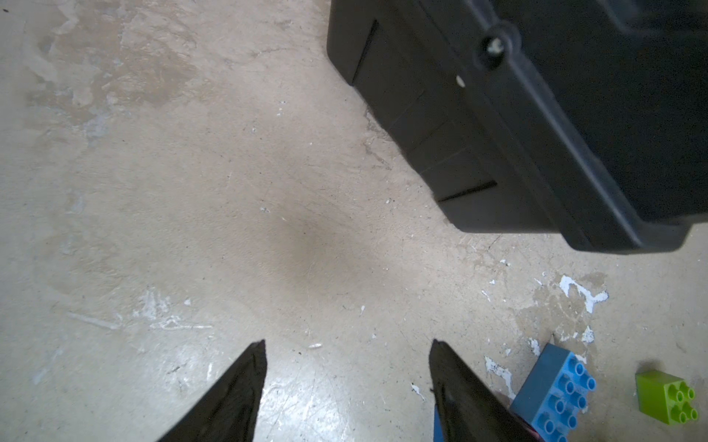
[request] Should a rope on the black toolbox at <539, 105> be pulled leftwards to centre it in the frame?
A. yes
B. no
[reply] A
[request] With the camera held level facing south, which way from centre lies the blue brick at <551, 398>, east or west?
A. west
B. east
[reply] A
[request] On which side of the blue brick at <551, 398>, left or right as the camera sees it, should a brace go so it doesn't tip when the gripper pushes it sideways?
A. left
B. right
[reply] B
